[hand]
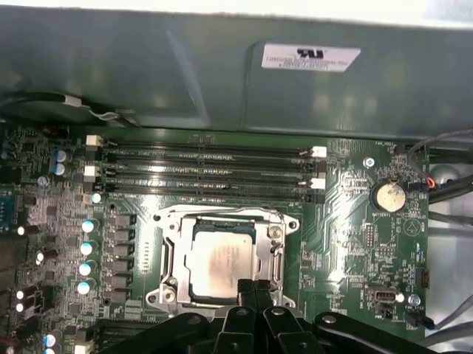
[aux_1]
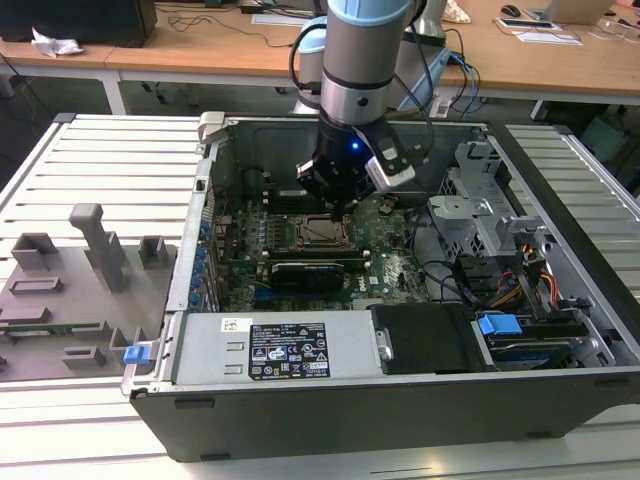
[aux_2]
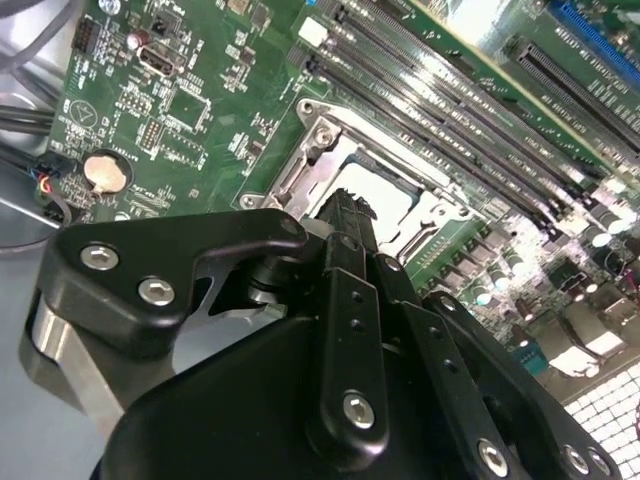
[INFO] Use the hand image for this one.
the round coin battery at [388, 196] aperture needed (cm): 2.3
